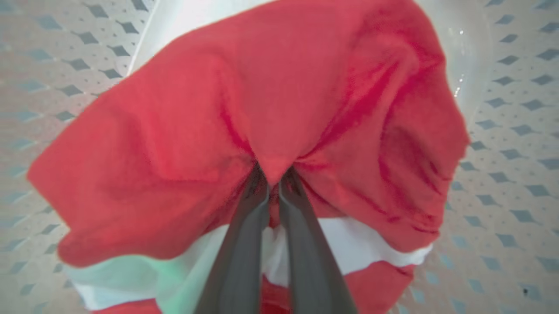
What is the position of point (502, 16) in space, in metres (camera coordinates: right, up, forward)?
(0.104, 0.062, 0.091)

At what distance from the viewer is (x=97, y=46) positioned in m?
0.104

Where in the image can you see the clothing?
[305,87]

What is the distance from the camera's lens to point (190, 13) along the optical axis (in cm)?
12.6

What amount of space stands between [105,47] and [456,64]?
192mm

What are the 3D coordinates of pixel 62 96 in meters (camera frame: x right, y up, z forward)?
(-0.107, 0.026, 0.100)

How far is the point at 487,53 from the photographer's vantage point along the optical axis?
10.1 centimetres

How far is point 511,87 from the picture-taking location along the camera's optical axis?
0.091 meters

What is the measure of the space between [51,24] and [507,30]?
201 millimetres

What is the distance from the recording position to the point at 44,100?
0.093 m

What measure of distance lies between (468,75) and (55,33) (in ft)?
0.659

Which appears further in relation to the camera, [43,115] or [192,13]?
[192,13]

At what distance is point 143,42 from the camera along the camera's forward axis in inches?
4.84

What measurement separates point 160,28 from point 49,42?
5.5 cm

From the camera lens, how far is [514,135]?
86 millimetres

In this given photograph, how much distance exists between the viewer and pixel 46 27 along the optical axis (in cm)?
8.1
